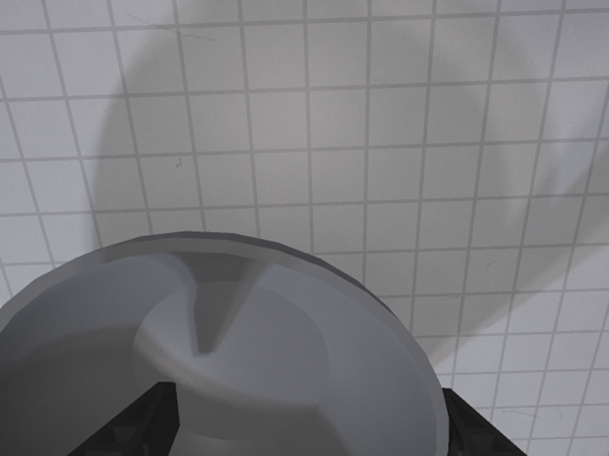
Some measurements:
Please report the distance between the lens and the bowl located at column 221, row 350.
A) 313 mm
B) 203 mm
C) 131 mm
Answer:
C
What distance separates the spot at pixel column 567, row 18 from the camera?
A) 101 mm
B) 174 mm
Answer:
A
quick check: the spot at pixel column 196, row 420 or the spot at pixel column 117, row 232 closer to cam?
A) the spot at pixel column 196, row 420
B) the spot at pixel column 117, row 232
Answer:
B
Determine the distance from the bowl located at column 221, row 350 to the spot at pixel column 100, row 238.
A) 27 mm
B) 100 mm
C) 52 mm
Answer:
C
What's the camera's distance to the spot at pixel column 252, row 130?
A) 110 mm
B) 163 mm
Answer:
A
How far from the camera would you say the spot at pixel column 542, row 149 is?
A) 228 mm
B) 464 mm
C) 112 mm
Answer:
C
